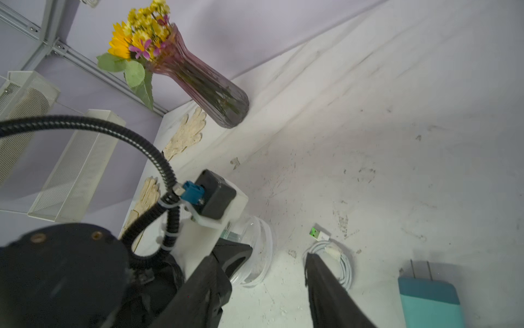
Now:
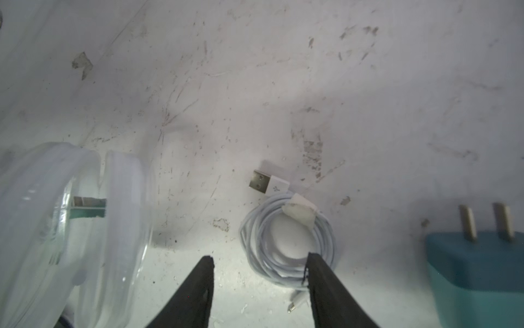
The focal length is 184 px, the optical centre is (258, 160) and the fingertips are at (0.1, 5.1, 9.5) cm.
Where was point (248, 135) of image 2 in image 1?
[311, 209]
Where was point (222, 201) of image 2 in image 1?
[294, 241]
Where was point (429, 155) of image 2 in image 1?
[402, 234]
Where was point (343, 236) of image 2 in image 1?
[356, 270]
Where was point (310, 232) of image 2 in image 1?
[338, 264]
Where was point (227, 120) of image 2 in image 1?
[301, 200]
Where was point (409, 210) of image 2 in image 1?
[392, 262]
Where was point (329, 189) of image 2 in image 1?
[350, 243]
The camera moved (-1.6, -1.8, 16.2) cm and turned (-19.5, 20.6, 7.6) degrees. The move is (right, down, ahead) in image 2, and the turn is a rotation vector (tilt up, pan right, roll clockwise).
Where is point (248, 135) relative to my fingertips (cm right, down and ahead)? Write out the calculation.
Same point in image 1: (311, 209)
Lens distortion: small
With the camera's turn undone = (311, 209) rotated by (19.5, -20.6, -7.6) degrees = (244, 141)
Parallax in y = 141 - 135 = 6 px, too small to triangulate
Depth by eye ≈ 13.8 cm
Right of the camera ≈ -0.7 cm
Down from the camera ≈ -1.7 cm
From the fingertips = (right, down, depth) - fingertips = (-0.7, -1.7, 13.8) - (0.1, 5.1, 9.5) = (-0.8, -6.8, 4.3) cm
Would closing now pinch that exact spot? no
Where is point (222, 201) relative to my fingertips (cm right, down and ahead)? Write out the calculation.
Same point in image 1: (294, 241)
Lens distortion: small, but non-square pixels can throw off triangulation
Depth by eye ≈ 14.3 cm
Right of the camera ≈ -2.8 cm
Down from the camera ≈ 3.0 cm
From the fingertips = (right, down, depth) - fingertips = (-2.8, 3.0, 14.3) - (0.1, 5.1, 9.5) = (-2.9, -2.1, 4.8) cm
Would closing now pinch that exact spot? no
